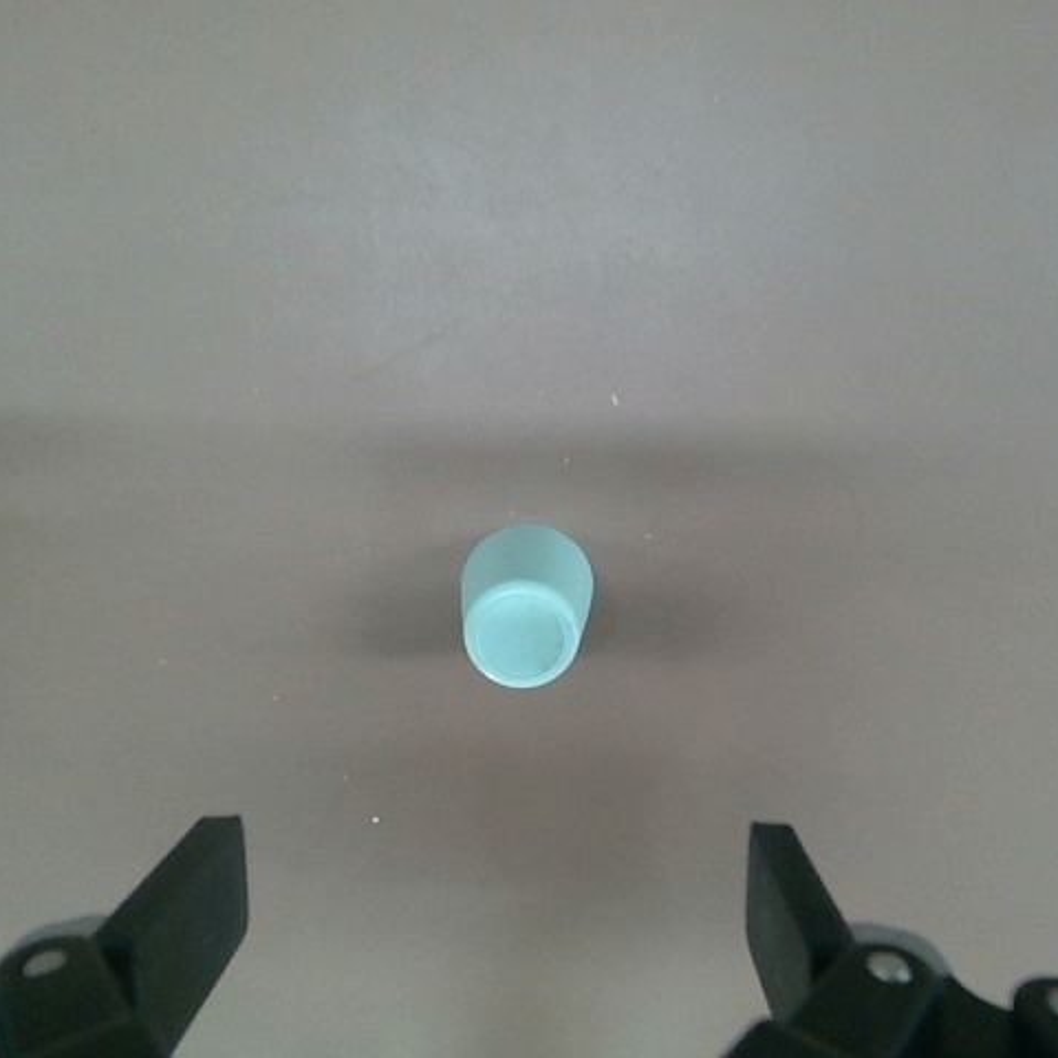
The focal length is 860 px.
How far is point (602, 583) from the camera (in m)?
0.497
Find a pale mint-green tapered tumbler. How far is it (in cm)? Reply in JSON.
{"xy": [527, 578], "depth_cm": 41.6}
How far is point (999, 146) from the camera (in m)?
0.440
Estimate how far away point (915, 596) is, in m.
0.499
